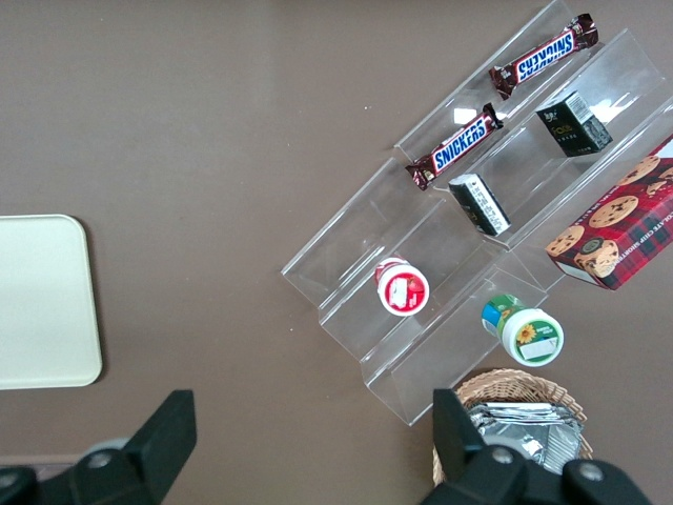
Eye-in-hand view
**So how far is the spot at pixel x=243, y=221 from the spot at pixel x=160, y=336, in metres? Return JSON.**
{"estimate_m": 0.212}

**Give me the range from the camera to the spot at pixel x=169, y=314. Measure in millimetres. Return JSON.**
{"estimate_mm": 615}

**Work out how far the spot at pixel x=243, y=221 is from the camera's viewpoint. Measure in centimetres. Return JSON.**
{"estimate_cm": 59.9}

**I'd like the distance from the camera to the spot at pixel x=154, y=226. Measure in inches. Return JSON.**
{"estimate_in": 23.5}

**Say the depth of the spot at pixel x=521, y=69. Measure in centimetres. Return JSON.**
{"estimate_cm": 50.8}

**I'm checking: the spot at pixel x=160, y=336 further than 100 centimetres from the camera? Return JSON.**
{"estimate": false}

